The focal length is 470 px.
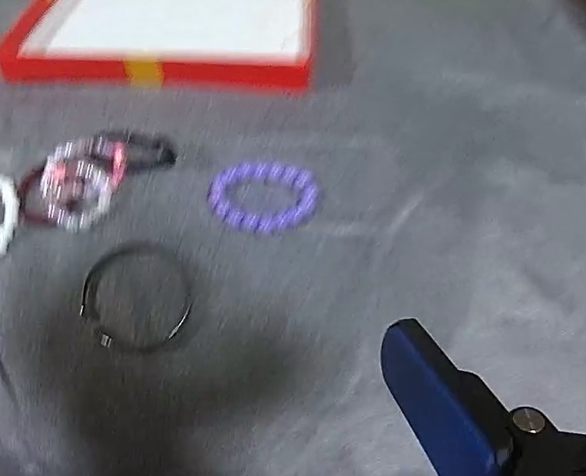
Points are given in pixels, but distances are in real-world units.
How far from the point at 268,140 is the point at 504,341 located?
0.198 meters

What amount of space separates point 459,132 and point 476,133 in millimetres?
15

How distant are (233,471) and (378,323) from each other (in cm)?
10.6

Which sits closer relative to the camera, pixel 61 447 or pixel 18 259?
pixel 61 447

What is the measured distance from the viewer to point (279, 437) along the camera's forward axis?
22.1cm

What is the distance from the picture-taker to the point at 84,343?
9.05 inches

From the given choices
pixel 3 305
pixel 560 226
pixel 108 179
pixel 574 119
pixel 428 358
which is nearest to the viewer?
pixel 428 358

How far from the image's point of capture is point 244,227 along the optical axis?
0.273m

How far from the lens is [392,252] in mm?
273

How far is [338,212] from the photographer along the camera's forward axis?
0.934ft

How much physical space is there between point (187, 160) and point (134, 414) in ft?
0.534

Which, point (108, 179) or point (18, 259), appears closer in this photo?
point (18, 259)

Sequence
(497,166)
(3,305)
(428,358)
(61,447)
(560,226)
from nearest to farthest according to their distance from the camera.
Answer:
(428,358) → (61,447) → (3,305) → (560,226) → (497,166)

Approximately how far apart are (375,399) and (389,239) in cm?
9.5

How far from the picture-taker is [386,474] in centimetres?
21.8

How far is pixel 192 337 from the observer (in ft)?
0.780

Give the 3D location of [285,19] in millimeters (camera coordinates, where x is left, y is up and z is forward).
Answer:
(1, 197, 397)

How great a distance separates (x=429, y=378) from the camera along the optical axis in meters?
0.092

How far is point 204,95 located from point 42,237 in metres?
0.159

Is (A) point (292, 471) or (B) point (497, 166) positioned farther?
(B) point (497, 166)

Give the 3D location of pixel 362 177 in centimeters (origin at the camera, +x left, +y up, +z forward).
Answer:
(-4.5, 3.8, 30.1)

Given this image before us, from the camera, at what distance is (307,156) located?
1.009 ft

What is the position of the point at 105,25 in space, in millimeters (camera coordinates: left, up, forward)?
(167, 196, 377)
